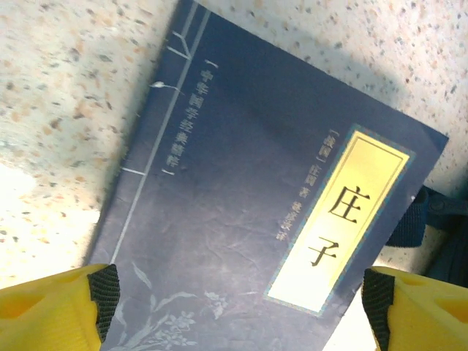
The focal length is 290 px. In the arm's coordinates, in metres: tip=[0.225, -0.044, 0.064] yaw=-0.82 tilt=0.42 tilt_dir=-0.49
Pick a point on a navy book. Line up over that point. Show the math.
Navy book: at (268, 179)
Where the gripper would land: (204, 224)
Error right in the image ≈ 0.029 m
Error up in the image ≈ 0.019 m
Image right, in the arm's axes = (cos(yaw), sin(yaw)) = (cos(-0.82), sin(-0.82)) = (0.682, -0.731)
Image up, in the arm's axes = (-sin(yaw), cos(yaw)) = (0.731, 0.682)
Move = error right × image right + error up × image up = 0.029 × (0.682, -0.731) + 0.019 × (0.731, 0.682) = (0.034, -0.008) m
New position = tip + move = (0.225, -0.044) + (0.034, -0.008) = (0.259, -0.052) m
Length of the move = √(0.034² + (-0.008)²) = 0.035 m
Lined up to begin with (within 0.02 m)? 0.035 ≥ 0.02, so no
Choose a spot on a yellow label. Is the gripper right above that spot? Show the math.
Yellow label: at (366, 172)
Where the gripper would land: (204, 224)
Error right in the image ≈ 0.073 m
Error up in the image ≈ 0.021 m
Image right, in the arm's axes = (cos(yaw), sin(yaw)) = (cos(-0.82), sin(-0.82)) = (0.682, -0.731)
Image up, in the arm's axes = (-sin(yaw), cos(yaw)) = (0.731, 0.682)
Move = error right × image right + error up × image up = 0.073 × (0.682, -0.731) + 0.021 × (0.731, 0.682) = (0.065, -0.039) m
New position = tip + move = (0.225, -0.044) + (0.065, -0.039) = (0.290, -0.083) m
Length of the move = √(0.065² + (-0.039)²) = 0.076 m
Lined up (within 0.02 m)? 0.076 ≥ 0.02, so no
